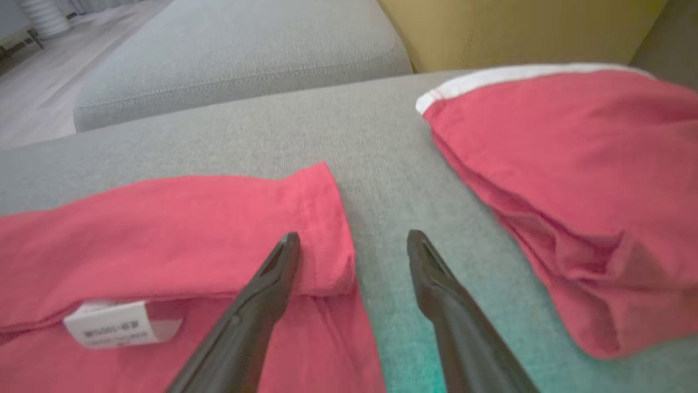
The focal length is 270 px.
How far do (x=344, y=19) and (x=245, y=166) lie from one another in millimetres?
387

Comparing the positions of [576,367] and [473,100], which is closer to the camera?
[576,367]

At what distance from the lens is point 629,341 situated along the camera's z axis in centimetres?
8.7

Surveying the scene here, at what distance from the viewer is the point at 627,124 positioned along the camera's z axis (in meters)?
0.118

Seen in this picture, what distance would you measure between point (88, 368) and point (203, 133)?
0.166 m

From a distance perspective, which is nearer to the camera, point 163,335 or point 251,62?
point 163,335

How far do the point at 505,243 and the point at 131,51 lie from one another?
0.590 m

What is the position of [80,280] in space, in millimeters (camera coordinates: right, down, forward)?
(-105, 24, 100)

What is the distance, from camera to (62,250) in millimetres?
108

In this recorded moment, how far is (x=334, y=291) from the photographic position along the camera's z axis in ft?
0.343

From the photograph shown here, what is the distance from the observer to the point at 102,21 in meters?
2.152

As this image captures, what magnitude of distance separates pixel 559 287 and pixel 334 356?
0.091m

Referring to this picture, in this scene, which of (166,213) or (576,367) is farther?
(166,213)

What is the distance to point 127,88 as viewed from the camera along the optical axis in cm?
37.4

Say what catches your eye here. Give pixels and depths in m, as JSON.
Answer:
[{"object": "white label", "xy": [112, 322], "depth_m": 0.092}]

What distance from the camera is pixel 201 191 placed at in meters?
0.129

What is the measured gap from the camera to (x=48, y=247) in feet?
0.354

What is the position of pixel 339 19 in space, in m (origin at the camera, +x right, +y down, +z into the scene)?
(-0.017, -0.320, 0.426)
